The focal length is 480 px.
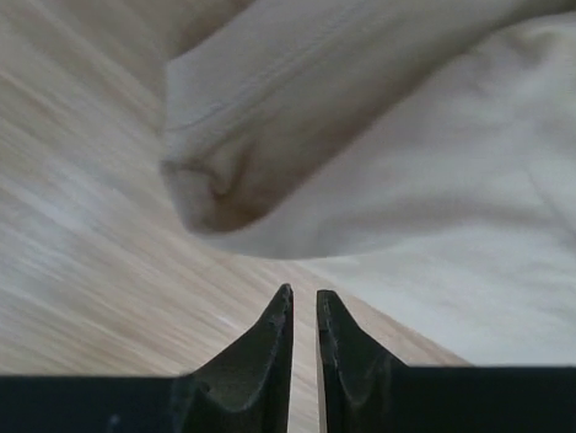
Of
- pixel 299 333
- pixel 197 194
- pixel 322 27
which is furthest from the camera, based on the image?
pixel 299 333

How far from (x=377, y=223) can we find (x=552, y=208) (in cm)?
5.8

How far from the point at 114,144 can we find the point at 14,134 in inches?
1.21

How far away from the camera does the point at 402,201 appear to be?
132 mm

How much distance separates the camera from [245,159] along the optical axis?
0.467 feet

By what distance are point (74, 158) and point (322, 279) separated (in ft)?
0.325

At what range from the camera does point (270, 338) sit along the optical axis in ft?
0.327

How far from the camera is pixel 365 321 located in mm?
209

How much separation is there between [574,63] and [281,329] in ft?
0.313

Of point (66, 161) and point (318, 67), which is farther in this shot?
point (66, 161)

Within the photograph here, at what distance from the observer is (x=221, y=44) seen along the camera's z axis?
0.125 m

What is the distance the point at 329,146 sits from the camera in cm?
14.0

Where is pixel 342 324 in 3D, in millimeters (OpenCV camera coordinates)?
(12, 25, 109)

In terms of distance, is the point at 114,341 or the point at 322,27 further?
the point at 114,341

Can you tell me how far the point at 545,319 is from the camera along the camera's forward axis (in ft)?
0.601

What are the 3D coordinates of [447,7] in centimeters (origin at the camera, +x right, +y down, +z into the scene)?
(3.8, -5.0, 11.4)

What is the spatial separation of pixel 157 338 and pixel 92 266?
0.052 m

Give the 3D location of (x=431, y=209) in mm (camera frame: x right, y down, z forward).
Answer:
(41, -2, 136)

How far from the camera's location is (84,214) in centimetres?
17.6

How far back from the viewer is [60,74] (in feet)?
0.462

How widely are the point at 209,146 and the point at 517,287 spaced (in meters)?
0.117

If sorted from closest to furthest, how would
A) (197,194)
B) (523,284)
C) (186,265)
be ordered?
(197,194) < (523,284) < (186,265)

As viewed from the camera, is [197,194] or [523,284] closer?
[197,194]
